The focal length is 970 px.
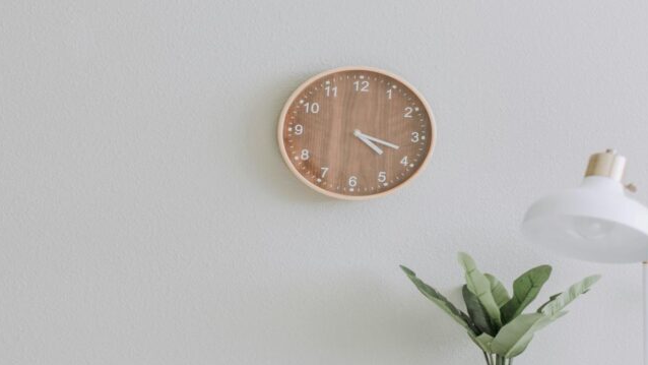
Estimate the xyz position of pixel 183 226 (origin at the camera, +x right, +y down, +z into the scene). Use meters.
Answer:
(-0.28, 0.09, 1.92)

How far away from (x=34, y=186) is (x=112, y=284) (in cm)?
25

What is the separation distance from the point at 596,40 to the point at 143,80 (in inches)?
35.8

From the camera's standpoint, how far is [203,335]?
1.92 metres

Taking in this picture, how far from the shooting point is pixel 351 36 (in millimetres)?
1941

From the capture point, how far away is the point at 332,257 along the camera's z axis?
1.93 metres

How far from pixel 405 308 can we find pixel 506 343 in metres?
0.25

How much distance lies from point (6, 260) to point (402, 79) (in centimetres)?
85

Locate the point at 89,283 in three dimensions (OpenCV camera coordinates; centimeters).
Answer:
(-46, 20, 191)

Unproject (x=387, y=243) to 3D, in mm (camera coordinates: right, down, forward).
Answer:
(126, 121, 1930)

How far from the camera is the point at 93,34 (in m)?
1.93

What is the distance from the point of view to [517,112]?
1.95 meters

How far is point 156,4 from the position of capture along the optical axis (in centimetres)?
193

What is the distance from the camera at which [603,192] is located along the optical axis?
144cm

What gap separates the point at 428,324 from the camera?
6.31 feet

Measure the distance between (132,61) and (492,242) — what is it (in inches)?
31.5

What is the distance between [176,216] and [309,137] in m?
0.31

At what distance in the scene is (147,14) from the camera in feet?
6.33
